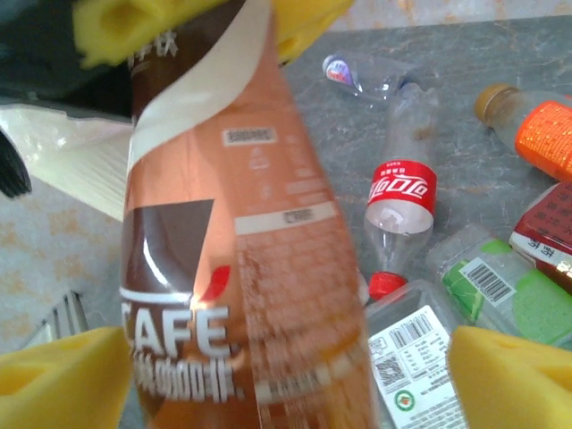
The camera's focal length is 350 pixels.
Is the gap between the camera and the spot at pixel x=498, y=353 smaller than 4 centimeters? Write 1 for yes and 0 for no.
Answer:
0
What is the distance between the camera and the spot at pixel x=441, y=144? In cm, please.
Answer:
39.3 centimeters.
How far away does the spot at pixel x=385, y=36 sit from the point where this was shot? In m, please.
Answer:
0.576 meters.
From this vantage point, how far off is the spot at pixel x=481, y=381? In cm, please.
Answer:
8.0 centimeters.
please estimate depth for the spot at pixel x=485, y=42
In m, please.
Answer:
0.441 meters.
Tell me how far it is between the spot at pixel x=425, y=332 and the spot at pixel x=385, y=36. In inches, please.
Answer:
19.9 inches.
